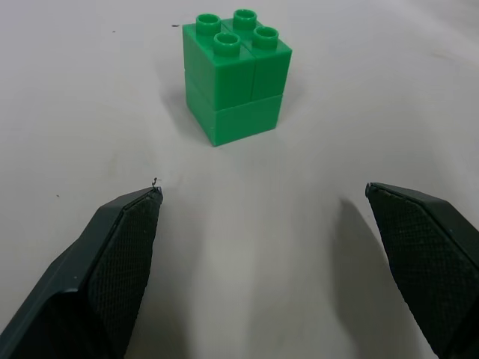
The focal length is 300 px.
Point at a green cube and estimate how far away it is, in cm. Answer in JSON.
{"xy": [236, 75], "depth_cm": 10.2}
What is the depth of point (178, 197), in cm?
10.6
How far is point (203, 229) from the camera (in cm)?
9.9
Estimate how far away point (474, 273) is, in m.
0.06
